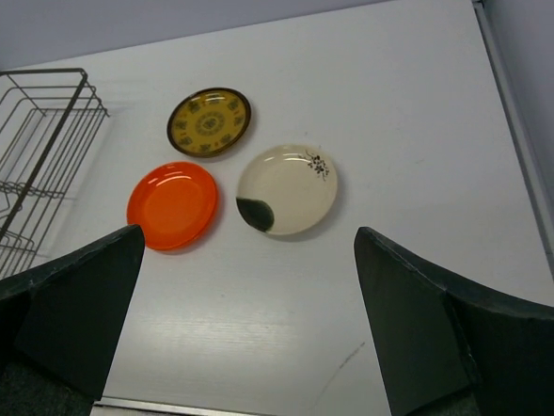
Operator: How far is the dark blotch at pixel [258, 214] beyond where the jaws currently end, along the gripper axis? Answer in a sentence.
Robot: To be level with the dark blotch at pixel [258, 214], the gripper must still advance 23.9 centimetres.
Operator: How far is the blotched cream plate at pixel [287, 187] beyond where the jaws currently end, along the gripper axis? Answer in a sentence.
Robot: To be level with the blotched cream plate at pixel [287, 187], the gripper must still advance 28.1 centimetres.
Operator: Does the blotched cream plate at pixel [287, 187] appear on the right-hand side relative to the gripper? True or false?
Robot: True
